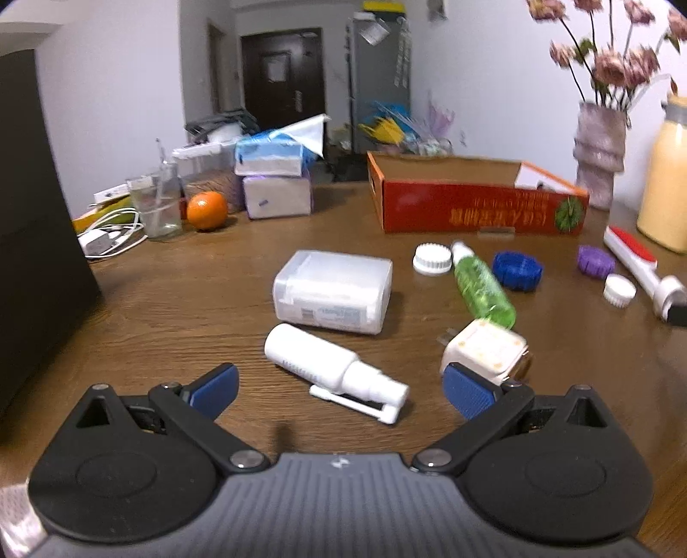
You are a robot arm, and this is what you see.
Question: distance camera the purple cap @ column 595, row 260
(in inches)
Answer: 11.7 inches

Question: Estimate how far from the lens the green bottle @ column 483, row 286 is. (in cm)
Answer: 24.4 centimeters

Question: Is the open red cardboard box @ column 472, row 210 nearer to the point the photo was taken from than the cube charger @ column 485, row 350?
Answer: no

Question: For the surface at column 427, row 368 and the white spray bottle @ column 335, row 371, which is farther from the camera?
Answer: the surface at column 427, row 368

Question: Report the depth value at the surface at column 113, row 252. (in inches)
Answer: 16.6 inches

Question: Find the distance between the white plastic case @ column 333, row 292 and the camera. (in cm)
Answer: 23.5 centimeters

